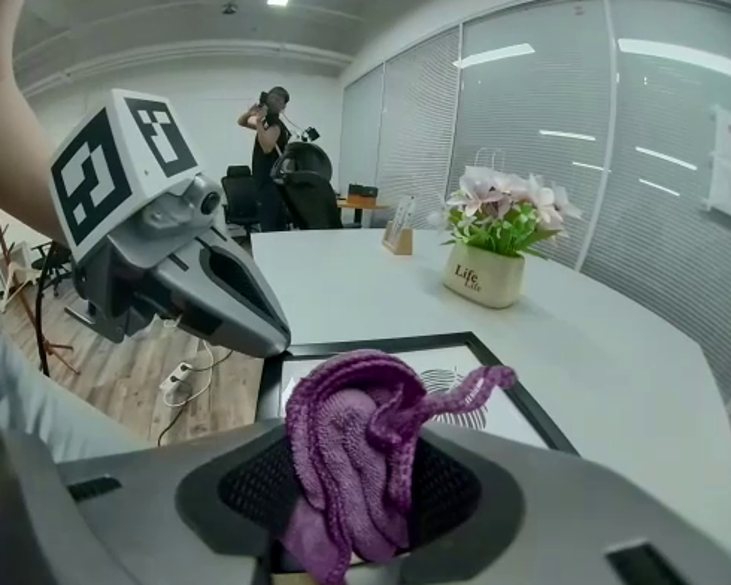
Query: Tell me if the spot at pixel (393, 421) is farther away than the spot at pixel (510, 285).
Result: nope
Query: Determine whether the spot at pixel (482, 127) is positioned at a distance of less than 0.6 m from the camera.
Result: nope
Query: Distance, the spot at pixel (334, 155) to the spot at pixel (151, 281)? Round it.
Result: 3.77 m
Query: What's the range from the camera to the spot at pixel (151, 281)? Round it.
Result: 0.10 m
Query: Is the spot at pixel (334, 155) more remote from the camera than the spot at pixel (151, 354)?
Result: yep
